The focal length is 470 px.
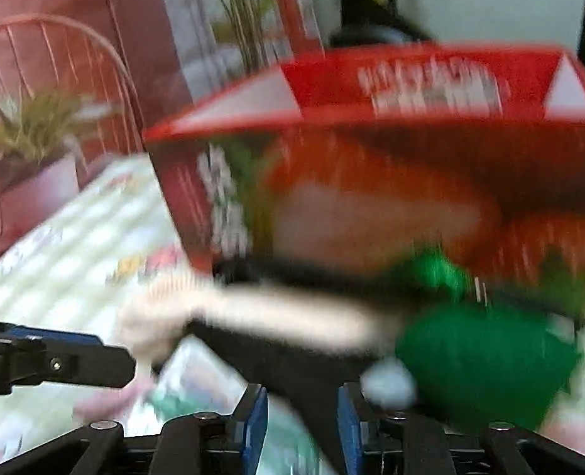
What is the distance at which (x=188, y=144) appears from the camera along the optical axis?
1.193 ft

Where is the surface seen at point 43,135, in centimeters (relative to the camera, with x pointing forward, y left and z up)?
(75.3, 45.3, 19.4)

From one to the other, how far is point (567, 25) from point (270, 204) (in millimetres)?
1315

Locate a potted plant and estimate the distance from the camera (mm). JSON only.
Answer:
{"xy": [9, 147], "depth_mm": 708}

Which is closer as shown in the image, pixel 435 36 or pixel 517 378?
pixel 517 378

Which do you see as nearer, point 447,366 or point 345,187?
point 447,366

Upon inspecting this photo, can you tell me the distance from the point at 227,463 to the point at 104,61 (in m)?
0.902

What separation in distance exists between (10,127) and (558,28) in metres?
1.447

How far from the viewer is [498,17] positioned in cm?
126.4

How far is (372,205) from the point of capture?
31.8 centimetres

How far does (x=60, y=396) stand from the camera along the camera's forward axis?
1.116ft

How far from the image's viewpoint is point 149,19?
0.865m

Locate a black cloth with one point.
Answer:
(286,354)

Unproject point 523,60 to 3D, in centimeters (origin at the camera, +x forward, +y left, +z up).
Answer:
(43.4, -24.5, 19.7)

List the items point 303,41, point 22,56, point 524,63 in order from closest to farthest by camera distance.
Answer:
point 524,63 → point 22,56 → point 303,41

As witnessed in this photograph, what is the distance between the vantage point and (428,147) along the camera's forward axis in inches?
10.92

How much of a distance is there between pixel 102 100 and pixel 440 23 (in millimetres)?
1112

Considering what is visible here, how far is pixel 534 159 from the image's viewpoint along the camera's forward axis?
0.818 feet

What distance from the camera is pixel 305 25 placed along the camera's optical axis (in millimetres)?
1199
